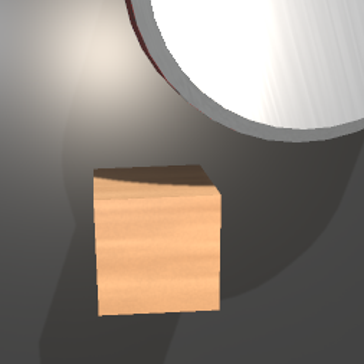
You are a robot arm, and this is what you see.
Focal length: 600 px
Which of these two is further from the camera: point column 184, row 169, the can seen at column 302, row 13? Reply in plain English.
Point column 184, row 169 is further away.
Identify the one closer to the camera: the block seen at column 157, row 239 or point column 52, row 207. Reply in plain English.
The block seen at column 157, row 239.
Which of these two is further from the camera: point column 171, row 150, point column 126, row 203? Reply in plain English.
Point column 171, row 150 is farther.
